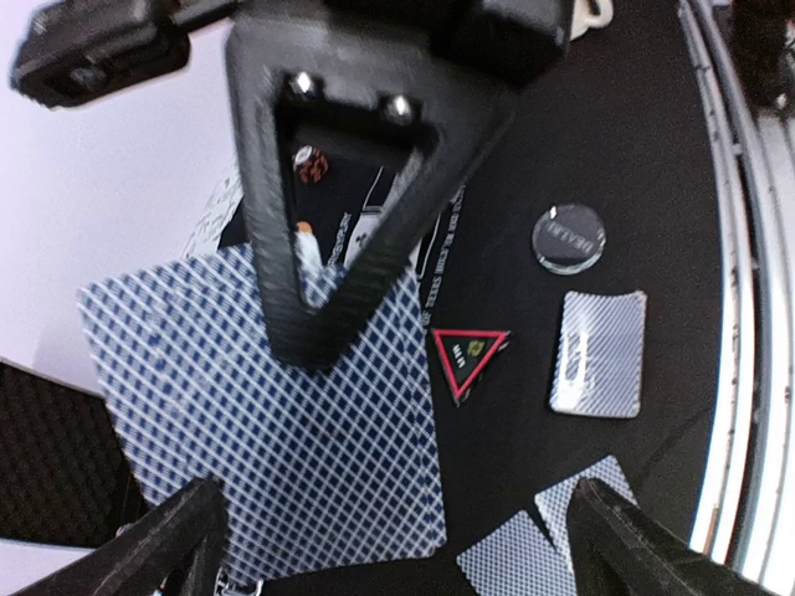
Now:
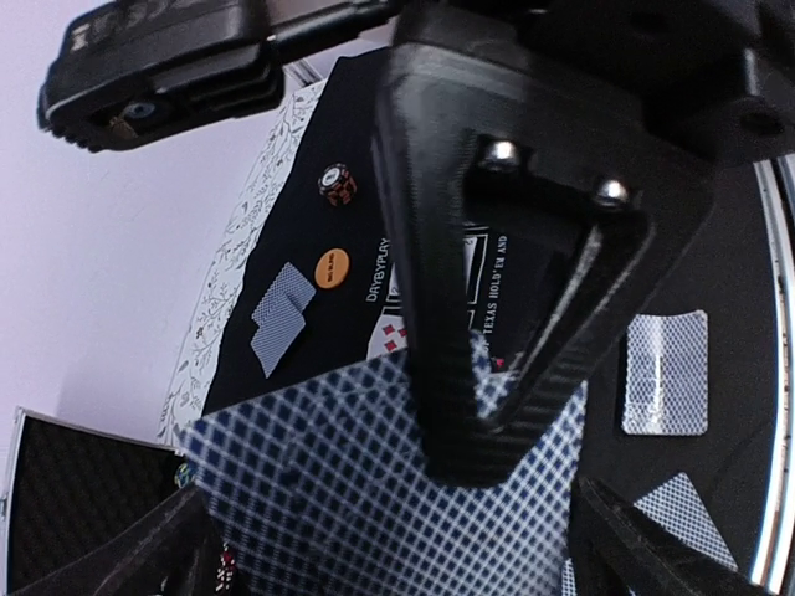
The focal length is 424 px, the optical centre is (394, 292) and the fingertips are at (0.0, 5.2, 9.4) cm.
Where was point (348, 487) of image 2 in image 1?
[201, 356]
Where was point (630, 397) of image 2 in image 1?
[558, 375]
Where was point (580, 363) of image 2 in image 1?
[388, 256]
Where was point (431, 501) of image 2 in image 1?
[277, 382]
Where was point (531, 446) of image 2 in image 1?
[357, 334]
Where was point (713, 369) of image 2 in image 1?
[649, 351]
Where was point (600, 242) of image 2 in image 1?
[419, 160]
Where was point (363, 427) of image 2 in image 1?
[214, 306]
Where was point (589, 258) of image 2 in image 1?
[409, 173]
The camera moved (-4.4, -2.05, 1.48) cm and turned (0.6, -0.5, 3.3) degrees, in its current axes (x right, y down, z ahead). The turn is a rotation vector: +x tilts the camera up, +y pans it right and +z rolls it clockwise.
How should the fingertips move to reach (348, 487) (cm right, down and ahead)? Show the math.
In image 1: (201, 356)
Lens distortion: too large to triangulate
Estimated depth ≈ 7.5 cm
Right of the camera ≈ -0.9 cm
Down from the camera ≈ 3.7 cm
Offset = (right, down, depth) - fingertips = (-0.9, 3.7, 7.5) - (0.0, 5.2, 9.4) = (-0.9, -1.5, -1.9) cm
If I closed now, would that point be between the fingertips? no
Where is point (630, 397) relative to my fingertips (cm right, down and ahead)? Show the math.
In image 1: (558, 375)
Lens distortion: too large to triangulate
Estimated depth ≈ 25.5 cm
Right of the camera ≈ 16.2 cm
Down from the camera ≈ 7.2 cm
Offset = (right, down, depth) - fingertips = (16.2, 7.2, 25.5) - (0.0, 5.2, 9.4) = (16.2, 2.0, 16.1) cm
If I closed now, would that point be between the fingertips? no
